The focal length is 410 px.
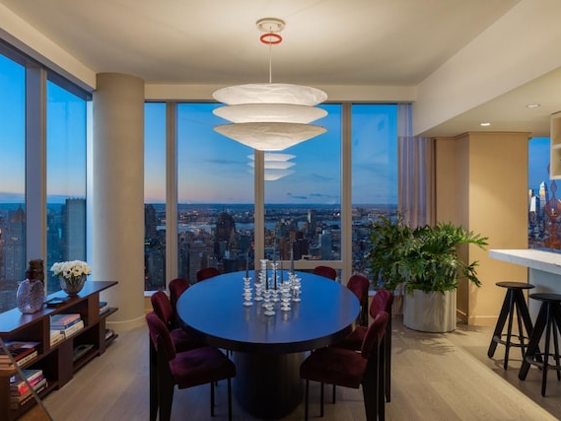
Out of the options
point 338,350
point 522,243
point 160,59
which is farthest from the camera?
point 522,243

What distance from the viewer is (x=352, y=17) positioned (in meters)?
3.34

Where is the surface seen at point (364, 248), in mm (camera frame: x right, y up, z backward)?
(1173, -538, -5737)

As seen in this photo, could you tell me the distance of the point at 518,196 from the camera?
521cm

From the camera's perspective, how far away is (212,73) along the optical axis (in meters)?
4.86

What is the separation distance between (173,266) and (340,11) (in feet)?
12.7

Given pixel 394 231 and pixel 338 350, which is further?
pixel 394 231

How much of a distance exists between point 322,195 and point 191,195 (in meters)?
1.82

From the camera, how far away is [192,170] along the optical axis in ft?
18.6

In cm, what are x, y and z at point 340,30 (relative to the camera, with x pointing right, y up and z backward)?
(53, 158, -359)

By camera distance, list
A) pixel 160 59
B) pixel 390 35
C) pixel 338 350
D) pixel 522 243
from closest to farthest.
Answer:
pixel 338 350 < pixel 390 35 < pixel 160 59 < pixel 522 243

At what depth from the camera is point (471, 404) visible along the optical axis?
3160mm

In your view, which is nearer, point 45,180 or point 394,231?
point 45,180

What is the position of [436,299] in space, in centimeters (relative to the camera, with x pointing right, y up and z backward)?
(186, -106, -490)

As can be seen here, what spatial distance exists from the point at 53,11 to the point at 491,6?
136 inches

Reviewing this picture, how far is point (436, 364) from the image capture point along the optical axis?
395 centimetres

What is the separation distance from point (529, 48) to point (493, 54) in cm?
54

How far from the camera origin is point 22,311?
10.6 feet

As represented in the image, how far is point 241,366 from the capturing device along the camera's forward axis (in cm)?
308

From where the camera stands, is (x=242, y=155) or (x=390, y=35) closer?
(x=390, y=35)

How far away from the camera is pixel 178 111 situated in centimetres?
565

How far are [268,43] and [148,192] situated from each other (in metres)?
2.73

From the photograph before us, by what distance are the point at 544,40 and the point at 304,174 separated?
3332mm
